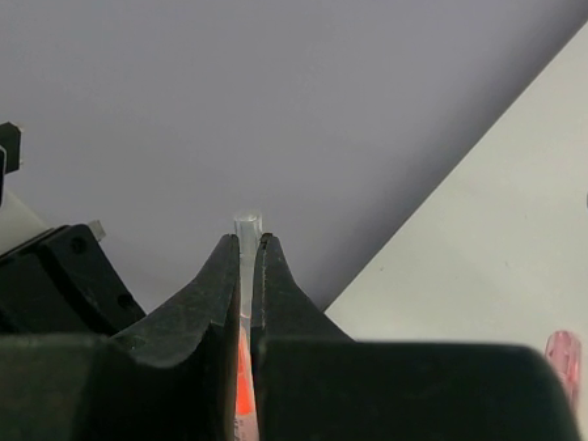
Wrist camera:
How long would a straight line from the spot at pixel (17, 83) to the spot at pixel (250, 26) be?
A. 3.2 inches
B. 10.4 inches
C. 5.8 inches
B. 10.4 inches

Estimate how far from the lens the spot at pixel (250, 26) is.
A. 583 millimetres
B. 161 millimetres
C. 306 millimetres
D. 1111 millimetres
A. 583 millimetres

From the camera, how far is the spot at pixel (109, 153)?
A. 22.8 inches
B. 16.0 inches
A. 22.8 inches

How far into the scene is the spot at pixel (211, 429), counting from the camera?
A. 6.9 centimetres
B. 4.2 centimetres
A. 6.9 centimetres

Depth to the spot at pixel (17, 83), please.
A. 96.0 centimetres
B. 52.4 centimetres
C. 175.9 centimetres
B. 52.4 centimetres

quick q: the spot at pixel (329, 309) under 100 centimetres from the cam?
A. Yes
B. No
A. Yes

